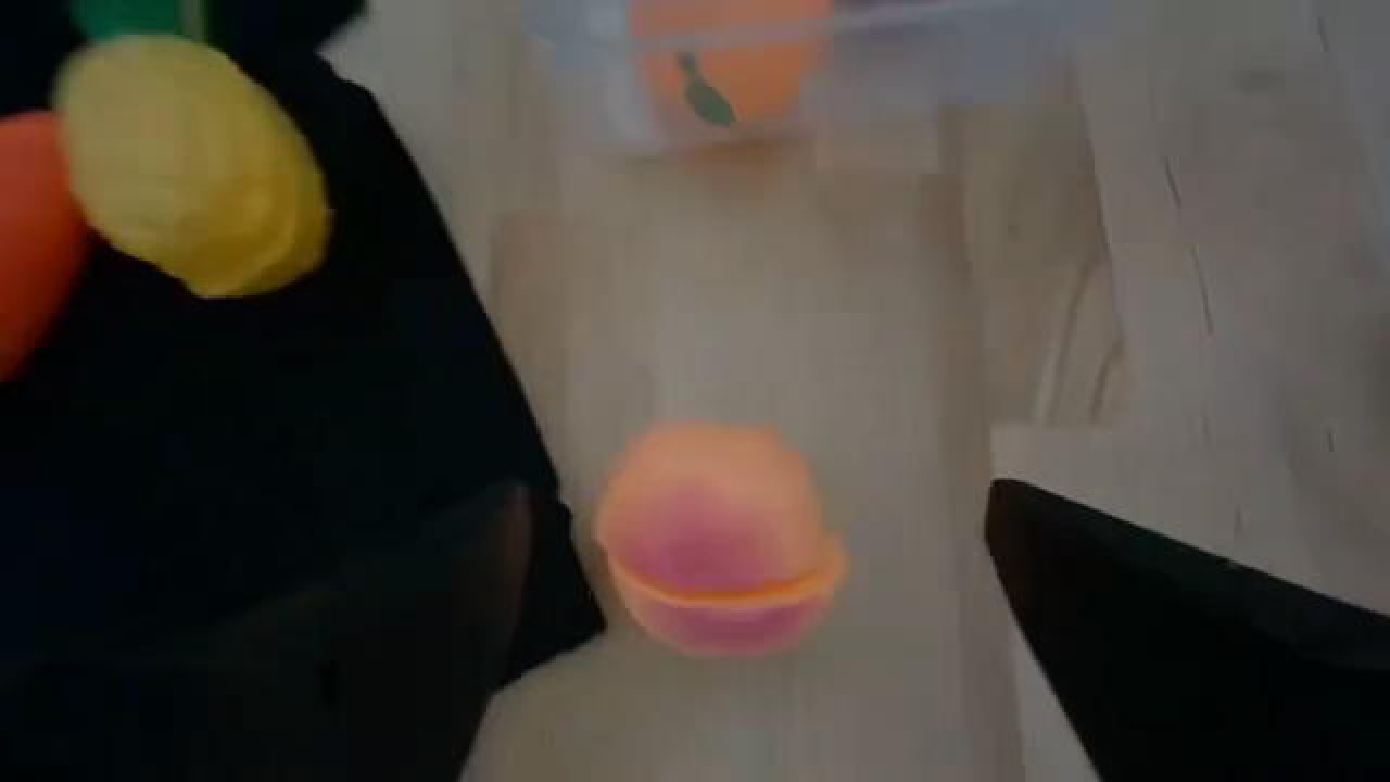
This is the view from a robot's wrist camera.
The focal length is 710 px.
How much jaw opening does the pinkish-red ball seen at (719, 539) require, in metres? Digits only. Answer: 0.049
